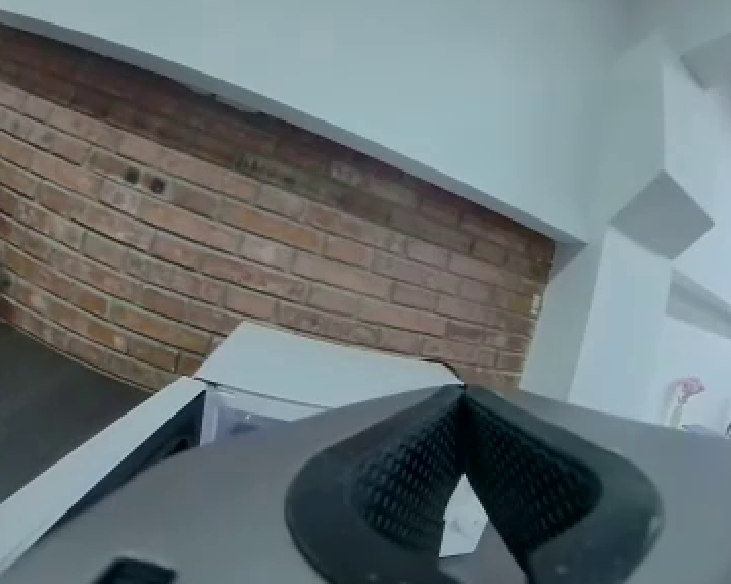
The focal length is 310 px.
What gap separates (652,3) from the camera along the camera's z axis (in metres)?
0.523

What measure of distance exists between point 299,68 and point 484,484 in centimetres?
68.0

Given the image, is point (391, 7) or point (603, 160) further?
point (603, 160)

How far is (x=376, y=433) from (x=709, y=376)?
7.922 feet

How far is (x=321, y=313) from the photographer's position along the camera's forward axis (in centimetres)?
73.5

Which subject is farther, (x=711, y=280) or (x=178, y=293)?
(x=711, y=280)

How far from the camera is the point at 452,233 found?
0.763m

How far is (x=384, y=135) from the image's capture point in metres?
0.570

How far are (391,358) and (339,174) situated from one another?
42.7cm

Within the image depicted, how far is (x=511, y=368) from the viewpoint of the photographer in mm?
852

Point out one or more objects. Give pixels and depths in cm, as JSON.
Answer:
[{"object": "microwave", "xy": [321, 368], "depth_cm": 50.3}]

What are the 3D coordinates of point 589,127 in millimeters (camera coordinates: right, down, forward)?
(638, -482, 658)

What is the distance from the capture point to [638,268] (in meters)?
0.675

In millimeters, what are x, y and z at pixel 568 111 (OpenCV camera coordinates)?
(549, -509, 638)

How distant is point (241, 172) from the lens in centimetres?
66.4

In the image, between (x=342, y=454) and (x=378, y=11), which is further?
(x=378, y=11)

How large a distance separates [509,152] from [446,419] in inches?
28.08

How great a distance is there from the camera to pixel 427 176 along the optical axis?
2.117 feet
